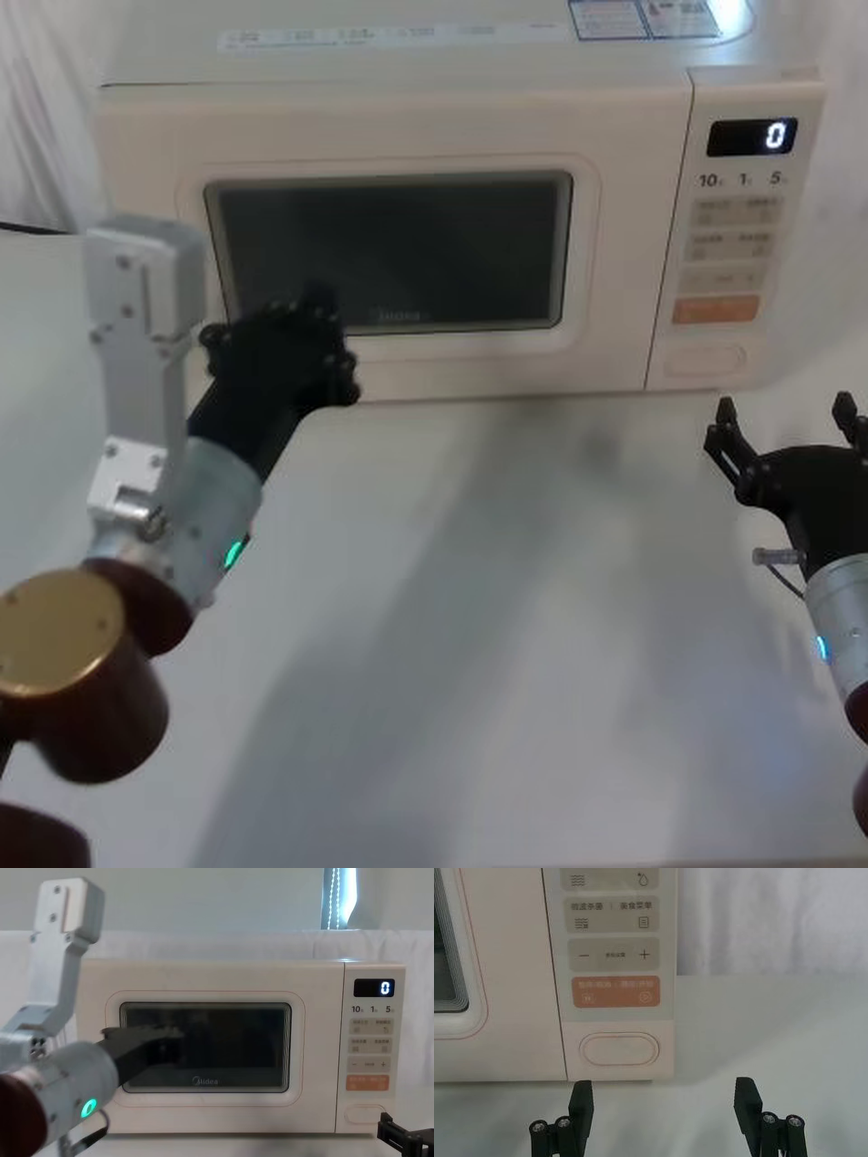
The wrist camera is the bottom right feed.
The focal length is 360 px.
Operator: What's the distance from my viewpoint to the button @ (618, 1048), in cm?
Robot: 26.2 centimeters.
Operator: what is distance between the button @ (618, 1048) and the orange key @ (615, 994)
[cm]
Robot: 4.5 centimeters.
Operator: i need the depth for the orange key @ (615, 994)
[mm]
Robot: 244 millimeters.
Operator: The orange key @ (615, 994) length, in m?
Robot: 0.059 meters.
